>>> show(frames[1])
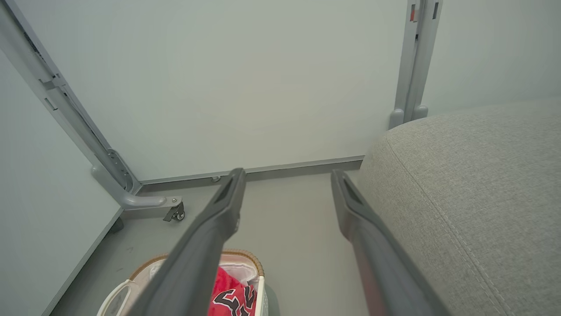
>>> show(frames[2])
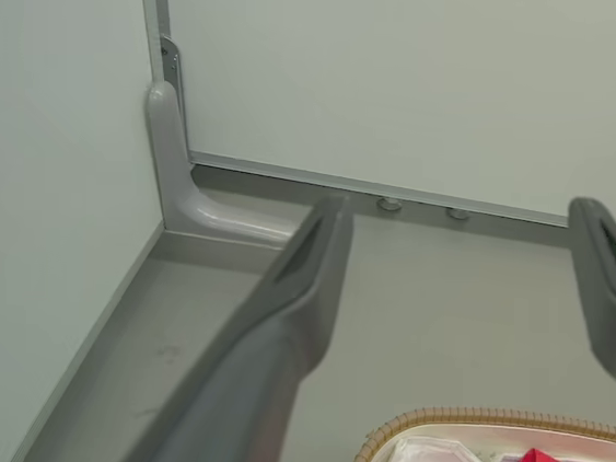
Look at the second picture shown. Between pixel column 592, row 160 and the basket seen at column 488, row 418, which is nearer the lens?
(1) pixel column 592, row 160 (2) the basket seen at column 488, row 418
2
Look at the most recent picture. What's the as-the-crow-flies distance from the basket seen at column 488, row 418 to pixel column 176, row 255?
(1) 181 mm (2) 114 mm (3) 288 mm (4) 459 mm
4
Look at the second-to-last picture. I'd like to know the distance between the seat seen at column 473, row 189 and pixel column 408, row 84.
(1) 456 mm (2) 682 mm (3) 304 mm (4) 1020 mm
1
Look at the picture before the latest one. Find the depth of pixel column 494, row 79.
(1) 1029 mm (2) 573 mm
2
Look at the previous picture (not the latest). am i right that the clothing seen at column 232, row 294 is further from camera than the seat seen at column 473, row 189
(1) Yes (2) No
1
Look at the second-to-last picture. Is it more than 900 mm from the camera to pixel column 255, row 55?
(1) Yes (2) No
2
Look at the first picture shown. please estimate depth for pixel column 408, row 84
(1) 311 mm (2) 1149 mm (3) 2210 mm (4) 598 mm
4
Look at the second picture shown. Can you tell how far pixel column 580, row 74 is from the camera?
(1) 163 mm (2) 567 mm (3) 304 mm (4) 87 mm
2
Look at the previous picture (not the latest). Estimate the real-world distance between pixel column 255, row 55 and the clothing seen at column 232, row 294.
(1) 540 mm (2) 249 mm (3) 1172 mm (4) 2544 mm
1
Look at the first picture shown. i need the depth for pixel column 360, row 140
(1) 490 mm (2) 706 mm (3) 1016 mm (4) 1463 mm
2
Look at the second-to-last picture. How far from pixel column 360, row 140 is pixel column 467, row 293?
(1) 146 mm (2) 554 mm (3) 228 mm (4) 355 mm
2
